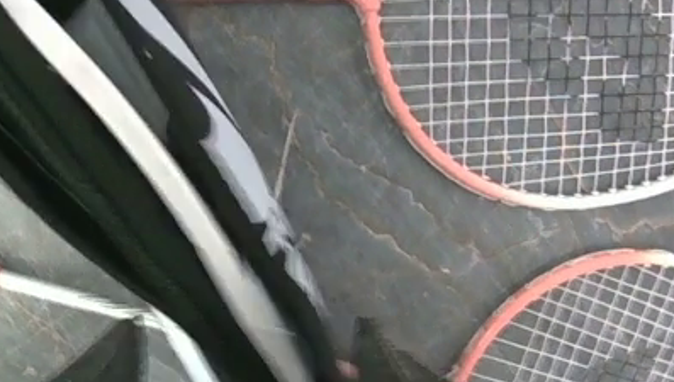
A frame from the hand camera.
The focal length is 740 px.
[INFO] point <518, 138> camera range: 34.5cm
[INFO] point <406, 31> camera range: 32.4cm
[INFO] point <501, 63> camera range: 33.8cm
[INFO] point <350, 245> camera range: 33.2cm
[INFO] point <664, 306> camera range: 38.0cm
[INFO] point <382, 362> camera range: 11.9cm
